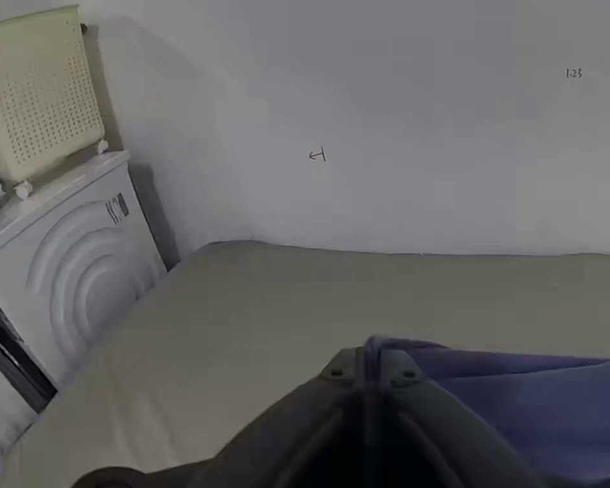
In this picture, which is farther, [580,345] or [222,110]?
[222,110]

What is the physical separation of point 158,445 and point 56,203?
0.641 meters

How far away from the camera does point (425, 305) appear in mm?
761

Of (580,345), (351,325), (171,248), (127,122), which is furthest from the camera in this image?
(171,248)

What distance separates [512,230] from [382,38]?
586mm

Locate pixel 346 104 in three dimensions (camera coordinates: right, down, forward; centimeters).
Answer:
(9.3, -33.5, 82.9)

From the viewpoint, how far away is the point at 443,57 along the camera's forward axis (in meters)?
0.686

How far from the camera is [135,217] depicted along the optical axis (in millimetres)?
1098

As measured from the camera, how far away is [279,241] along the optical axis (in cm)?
113.6

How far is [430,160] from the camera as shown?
828 millimetres

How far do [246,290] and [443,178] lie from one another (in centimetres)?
56.7

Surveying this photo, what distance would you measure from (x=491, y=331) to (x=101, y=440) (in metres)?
0.797

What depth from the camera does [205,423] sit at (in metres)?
0.602

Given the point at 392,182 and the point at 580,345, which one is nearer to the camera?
the point at 580,345

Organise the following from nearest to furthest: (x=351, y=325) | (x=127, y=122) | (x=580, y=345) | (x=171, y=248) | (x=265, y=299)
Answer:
(x=580, y=345) < (x=351, y=325) < (x=265, y=299) < (x=127, y=122) < (x=171, y=248)

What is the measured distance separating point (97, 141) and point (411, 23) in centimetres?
100.9

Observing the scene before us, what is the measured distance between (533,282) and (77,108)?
4.474ft

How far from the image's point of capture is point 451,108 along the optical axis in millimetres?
743

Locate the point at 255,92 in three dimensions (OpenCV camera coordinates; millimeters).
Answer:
(-141, -389, 899)

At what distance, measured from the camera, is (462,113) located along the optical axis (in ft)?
2.424

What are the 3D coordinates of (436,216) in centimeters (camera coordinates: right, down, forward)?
(33.9, -7.0, 90.0)

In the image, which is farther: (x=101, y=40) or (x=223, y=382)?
(x=101, y=40)

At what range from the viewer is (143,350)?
78.3 centimetres
